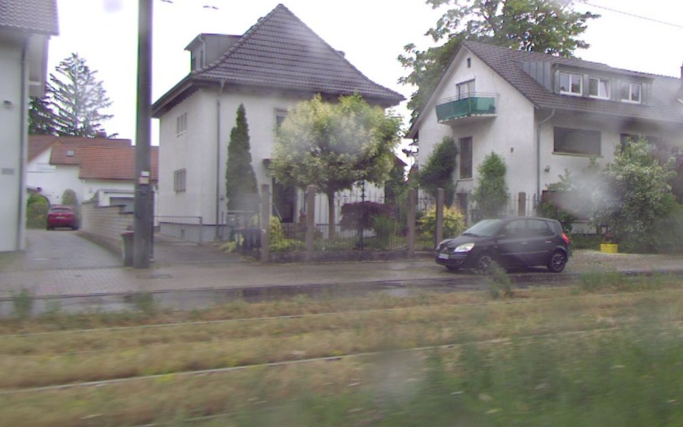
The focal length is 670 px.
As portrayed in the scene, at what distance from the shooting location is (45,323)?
9.12 meters

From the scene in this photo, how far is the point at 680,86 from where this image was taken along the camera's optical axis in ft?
131

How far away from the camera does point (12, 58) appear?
22.0 meters

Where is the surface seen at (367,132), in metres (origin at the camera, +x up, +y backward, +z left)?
(2.73, -23.31, -0.94)

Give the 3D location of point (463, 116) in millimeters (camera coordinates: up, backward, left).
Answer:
(4988, -35165, -6557)

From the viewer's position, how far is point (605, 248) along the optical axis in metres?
26.4

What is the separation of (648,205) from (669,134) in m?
10.5

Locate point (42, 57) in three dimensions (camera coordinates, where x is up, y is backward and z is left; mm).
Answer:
(6851, -31491, 13488)

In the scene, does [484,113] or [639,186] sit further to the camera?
[484,113]

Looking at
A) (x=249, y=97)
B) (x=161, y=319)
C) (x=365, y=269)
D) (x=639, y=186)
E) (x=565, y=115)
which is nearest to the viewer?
(x=161, y=319)

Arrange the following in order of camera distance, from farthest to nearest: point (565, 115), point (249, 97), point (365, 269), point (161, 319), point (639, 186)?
1. point (565, 115)
2. point (249, 97)
3. point (639, 186)
4. point (365, 269)
5. point (161, 319)

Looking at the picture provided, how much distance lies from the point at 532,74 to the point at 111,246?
2105 centimetres

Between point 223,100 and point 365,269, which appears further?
point 223,100

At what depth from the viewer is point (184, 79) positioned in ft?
90.2

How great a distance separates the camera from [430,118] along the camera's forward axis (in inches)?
1531

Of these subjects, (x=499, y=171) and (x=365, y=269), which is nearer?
(x=365, y=269)

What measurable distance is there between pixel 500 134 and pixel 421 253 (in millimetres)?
12622

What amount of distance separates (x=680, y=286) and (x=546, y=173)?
18435 millimetres

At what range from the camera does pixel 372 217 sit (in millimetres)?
22719

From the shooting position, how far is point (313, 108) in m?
23.7

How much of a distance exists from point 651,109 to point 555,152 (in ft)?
22.0

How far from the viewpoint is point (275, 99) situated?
28606mm

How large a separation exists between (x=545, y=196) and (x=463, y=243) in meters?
14.2
